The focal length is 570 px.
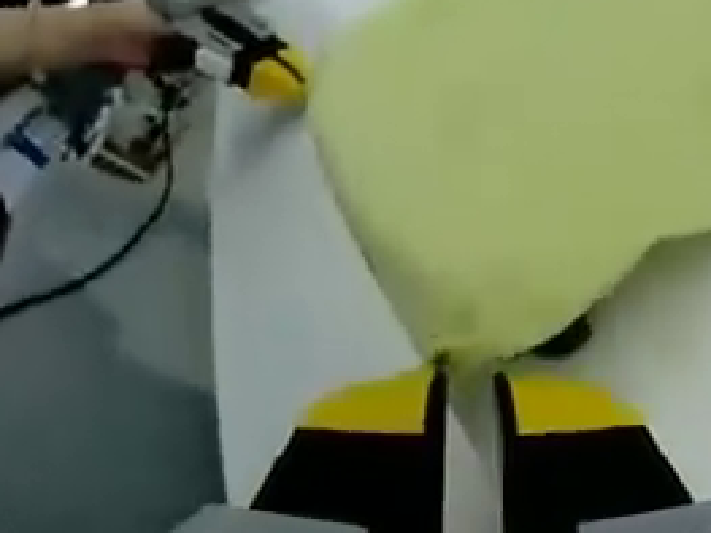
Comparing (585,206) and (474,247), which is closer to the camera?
(585,206)

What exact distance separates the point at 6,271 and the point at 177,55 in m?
0.241

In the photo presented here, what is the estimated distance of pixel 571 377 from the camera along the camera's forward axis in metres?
0.143

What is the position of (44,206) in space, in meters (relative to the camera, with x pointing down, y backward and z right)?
(-0.033, -0.436, -0.266)

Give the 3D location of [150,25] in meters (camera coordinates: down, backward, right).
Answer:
(-0.200, -0.459, -0.192)

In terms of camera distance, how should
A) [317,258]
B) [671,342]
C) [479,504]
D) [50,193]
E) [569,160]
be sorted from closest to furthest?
1. [671,342]
2. [479,504]
3. [569,160]
4. [317,258]
5. [50,193]

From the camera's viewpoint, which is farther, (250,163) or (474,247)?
(250,163)

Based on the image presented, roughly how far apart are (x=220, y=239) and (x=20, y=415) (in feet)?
0.692

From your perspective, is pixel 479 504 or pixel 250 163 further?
pixel 250 163

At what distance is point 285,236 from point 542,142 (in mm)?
186

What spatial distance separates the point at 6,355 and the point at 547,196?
0.316m

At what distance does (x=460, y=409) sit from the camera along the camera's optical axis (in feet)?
0.548

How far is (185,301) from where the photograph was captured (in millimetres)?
409

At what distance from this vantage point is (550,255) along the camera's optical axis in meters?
0.163

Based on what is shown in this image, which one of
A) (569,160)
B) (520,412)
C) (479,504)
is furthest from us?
(569,160)

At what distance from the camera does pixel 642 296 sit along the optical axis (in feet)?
0.451

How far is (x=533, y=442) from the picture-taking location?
3.50 inches

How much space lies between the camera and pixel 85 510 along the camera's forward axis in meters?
0.241

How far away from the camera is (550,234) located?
16.7cm

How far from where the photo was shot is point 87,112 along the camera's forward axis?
5797mm

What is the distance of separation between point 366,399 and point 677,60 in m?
0.147

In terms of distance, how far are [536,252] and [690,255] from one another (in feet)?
0.160

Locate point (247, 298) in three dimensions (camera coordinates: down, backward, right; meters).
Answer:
(0.021, -0.335, -0.064)
